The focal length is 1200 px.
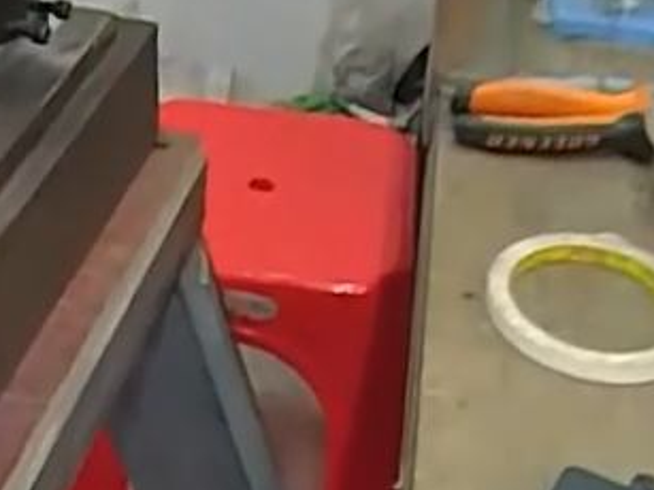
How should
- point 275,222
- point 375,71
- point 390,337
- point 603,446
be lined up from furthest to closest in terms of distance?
point 375,71 → point 275,222 → point 390,337 → point 603,446

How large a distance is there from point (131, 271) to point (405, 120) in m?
1.068

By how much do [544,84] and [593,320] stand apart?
19.4 cm

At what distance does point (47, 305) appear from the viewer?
1.903ft

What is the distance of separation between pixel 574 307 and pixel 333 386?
0.504 meters

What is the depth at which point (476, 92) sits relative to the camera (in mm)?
668

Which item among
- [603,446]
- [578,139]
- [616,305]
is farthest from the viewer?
[578,139]

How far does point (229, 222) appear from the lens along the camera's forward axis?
110.0cm

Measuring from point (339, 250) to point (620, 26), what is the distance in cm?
40.5

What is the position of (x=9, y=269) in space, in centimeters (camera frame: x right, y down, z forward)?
(-14.8, 1.1, 55.6)

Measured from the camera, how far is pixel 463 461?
18.37 inches

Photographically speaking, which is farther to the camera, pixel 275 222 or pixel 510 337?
pixel 275 222

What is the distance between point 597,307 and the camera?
548 mm

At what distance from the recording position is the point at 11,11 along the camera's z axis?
0.513 meters

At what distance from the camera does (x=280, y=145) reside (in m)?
1.100

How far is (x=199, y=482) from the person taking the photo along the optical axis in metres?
0.866

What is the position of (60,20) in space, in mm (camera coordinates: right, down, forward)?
(-122, -103, 548)

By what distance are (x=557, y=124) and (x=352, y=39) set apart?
915 mm

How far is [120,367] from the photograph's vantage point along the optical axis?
0.632 meters

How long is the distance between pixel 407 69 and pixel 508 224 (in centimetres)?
108.2

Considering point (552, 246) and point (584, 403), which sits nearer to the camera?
point (584, 403)

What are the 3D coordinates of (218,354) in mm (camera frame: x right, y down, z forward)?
(-73, 73, 800)

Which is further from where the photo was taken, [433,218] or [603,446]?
[433,218]
